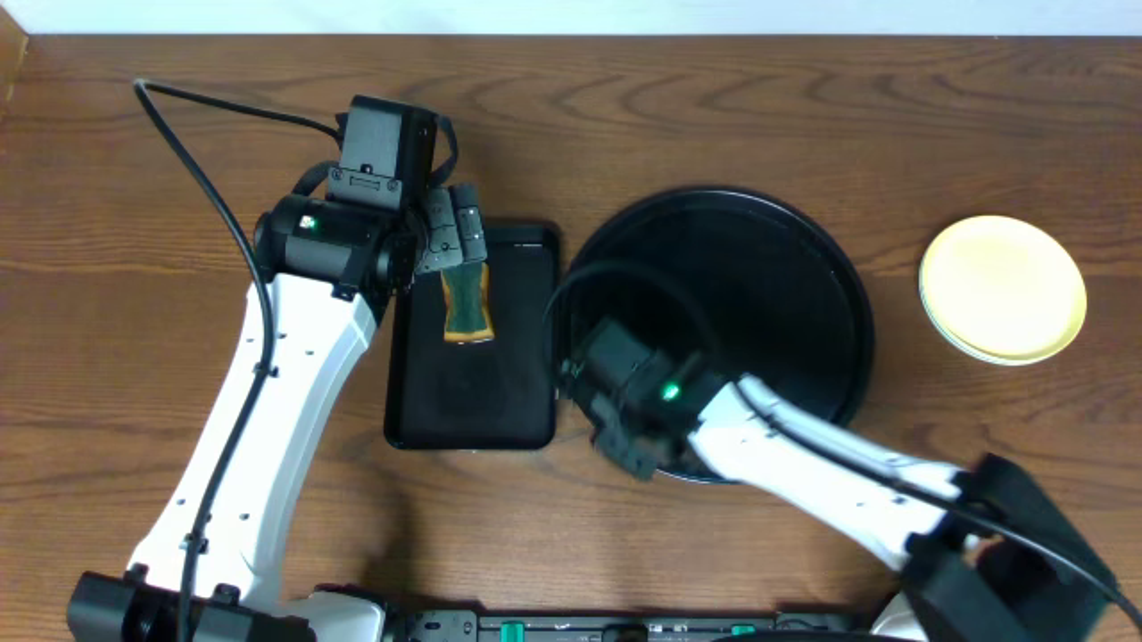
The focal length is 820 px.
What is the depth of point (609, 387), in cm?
68.3
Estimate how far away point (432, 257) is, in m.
0.671
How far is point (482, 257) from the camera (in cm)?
69.2
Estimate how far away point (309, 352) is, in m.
0.458
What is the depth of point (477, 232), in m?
0.688
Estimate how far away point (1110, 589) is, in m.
0.451
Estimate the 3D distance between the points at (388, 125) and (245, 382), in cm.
18.9
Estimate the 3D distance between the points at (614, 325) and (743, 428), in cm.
15.5
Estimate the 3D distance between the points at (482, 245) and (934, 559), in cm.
41.9
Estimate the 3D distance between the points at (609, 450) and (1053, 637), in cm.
40.5
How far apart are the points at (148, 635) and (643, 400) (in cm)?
37.6
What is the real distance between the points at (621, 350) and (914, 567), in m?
0.295
